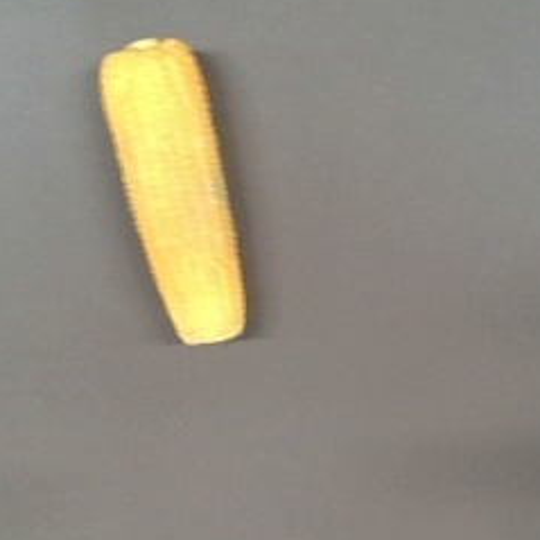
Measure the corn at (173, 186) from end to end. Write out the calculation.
True size: about 15.2 cm
Edge pixels: (142, 42), (208, 342)
Size in the image = sqrt((208 - 142)^2 + (342 - 42)^2) = 307 px
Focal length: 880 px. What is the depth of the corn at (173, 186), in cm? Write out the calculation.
Depth = focal length * true size / size in the image = 880 * 15.2 / 307 = 43.6 cm
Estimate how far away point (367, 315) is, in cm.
49.7
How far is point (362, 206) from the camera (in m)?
0.479
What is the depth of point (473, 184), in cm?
47.4
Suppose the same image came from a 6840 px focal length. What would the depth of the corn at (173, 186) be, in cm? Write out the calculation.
Depth = focal length * true size / size in the image = 6840 * 15.2 / 307 = 338.7 cm
